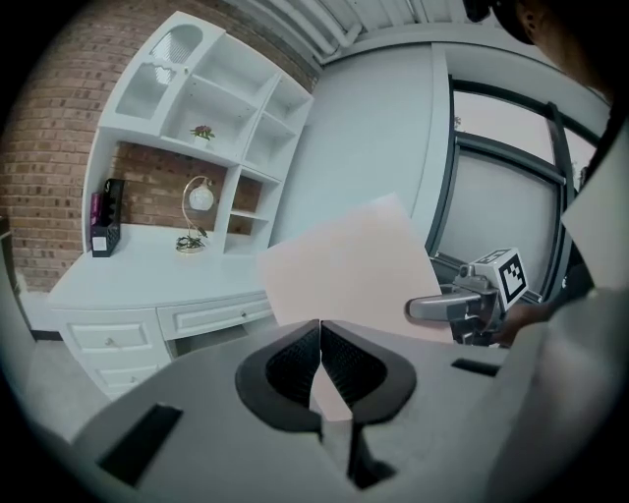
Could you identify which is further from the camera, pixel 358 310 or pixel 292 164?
pixel 292 164

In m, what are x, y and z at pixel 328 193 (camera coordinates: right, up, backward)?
(0.077, 0.350, -0.868)

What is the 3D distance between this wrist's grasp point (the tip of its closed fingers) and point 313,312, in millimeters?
87

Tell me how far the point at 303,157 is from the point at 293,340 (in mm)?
1190

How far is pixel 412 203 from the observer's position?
1.955ft

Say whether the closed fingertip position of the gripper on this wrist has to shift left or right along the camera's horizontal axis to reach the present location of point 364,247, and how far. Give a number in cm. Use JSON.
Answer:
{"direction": "right", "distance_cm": 5.5}

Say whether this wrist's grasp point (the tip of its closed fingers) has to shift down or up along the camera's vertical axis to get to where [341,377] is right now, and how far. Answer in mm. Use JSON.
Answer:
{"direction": "down", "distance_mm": 26}

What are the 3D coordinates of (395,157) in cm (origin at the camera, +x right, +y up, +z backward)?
(40.5, 47.4, -63.1)

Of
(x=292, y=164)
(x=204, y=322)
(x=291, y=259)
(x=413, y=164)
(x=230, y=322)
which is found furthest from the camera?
(x=292, y=164)

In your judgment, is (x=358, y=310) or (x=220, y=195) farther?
(x=220, y=195)

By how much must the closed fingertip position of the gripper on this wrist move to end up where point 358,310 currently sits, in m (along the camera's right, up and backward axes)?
(0.048, -0.027, -0.074)

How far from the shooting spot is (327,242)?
19.9cm

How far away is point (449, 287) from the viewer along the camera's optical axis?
0.19 metres

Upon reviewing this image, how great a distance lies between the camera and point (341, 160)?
814 mm

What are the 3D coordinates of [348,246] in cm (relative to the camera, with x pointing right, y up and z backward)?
(4.3, 0.6, -19.4)

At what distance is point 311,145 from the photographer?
0.96 m

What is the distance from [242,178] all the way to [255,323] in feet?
3.67

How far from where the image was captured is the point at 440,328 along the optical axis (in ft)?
0.52

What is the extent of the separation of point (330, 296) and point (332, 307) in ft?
0.05

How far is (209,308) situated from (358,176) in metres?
0.92

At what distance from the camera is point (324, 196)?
883 millimetres

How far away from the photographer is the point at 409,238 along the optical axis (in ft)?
0.60

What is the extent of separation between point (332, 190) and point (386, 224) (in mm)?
739

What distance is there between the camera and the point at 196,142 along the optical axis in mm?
505

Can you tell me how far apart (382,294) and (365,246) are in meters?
0.07

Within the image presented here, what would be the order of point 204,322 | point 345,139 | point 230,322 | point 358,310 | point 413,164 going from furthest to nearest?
point 345,139, point 413,164, point 230,322, point 204,322, point 358,310
